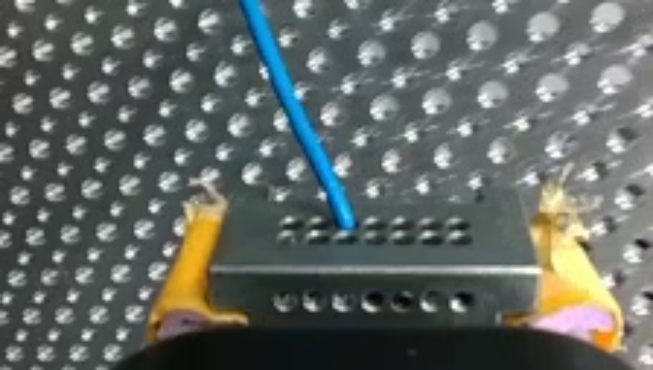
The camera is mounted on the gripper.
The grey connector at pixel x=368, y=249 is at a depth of 4.5 inches.
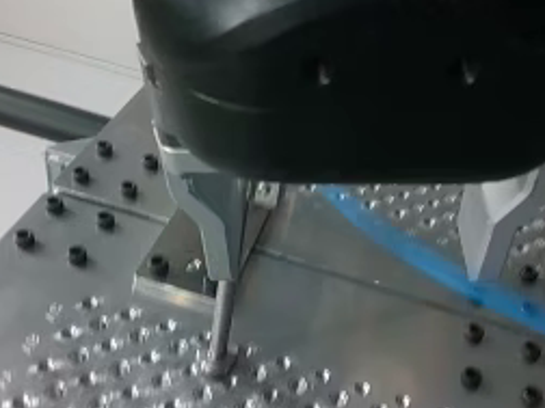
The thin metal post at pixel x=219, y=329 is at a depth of 11.5 inches.
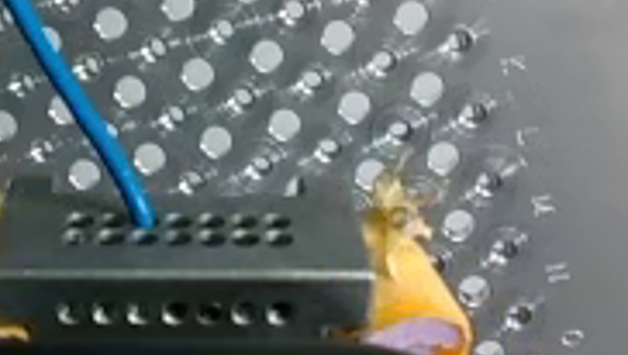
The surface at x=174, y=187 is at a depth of 11.7 inches.
